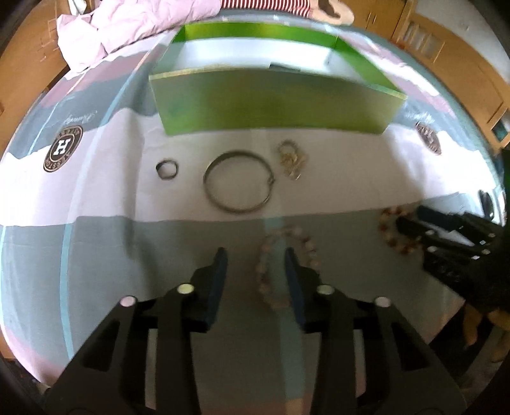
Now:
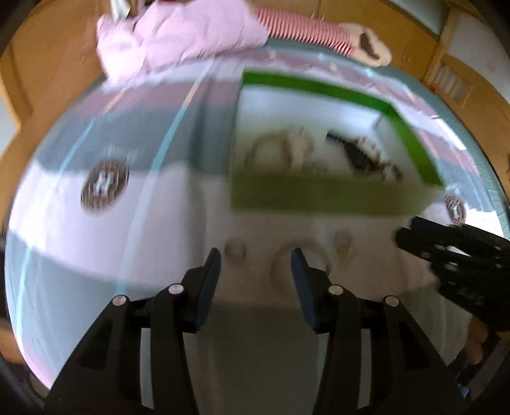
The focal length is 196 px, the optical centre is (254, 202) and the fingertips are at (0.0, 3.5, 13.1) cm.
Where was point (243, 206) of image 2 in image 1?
[177, 131]
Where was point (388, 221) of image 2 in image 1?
[343, 133]
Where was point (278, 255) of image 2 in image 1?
[211, 167]
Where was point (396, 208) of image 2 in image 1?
[350, 116]
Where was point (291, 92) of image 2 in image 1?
[234, 39]
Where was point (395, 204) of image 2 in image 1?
[347, 111]
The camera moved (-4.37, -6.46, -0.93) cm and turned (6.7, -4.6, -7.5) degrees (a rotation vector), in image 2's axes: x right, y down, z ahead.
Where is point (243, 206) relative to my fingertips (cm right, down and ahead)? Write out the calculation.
Match in image 1: (177, 131)
Lens distortion: too large to triangulate
Estimated depth ≈ 19.4 cm
Right of the camera = (x − centre x) × depth ÷ focal length = (243 − 254) × 19.4 ÷ 196 = -1.1 cm
Down from the camera = (y − centre y) × depth ÷ focal length = (206 − 202) × 19.4 ÷ 196 = 0.4 cm
From the fingertips = (right, down, depth) − fingertips = (-1.1, 0.4, 19.4) − (0.0, 3.5, 13.1) = (-1.1, -3.1, 6.3) cm
Would closing now pinch that exact spot? no
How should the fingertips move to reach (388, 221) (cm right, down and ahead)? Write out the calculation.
Match in image 1: (343, 133)
Lens distortion: too large to triangulate
Estimated depth ≈ 21.3 cm
Right of the camera ≈ 17.6 cm
Down from the camera ≈ 2.5 cm
From the fingertips = (right, down, depth) − fingertips = (17.6, 2.5, 21.3) − (0.0, 3.5, 13.1) = (17.6, -1.0, 8.2) cm
Would closing now pinch that exact spot? no
